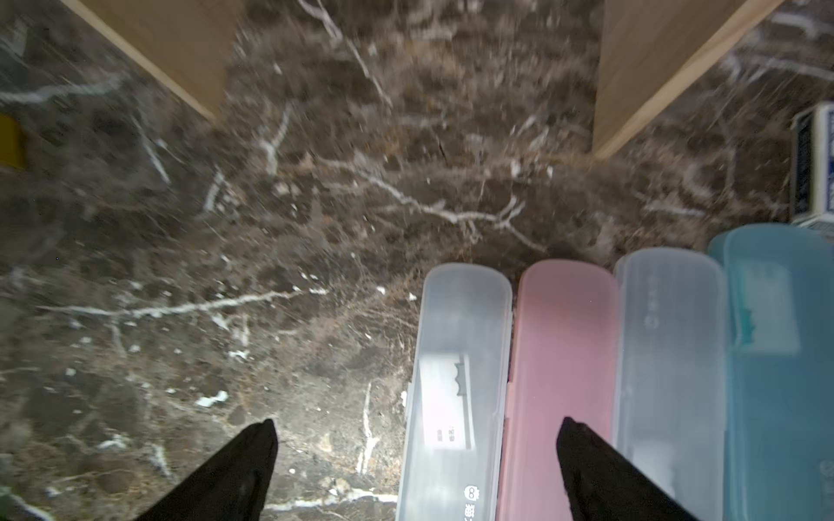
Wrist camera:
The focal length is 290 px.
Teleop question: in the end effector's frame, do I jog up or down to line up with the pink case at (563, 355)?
down
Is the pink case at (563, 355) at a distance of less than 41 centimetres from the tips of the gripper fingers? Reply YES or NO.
YES
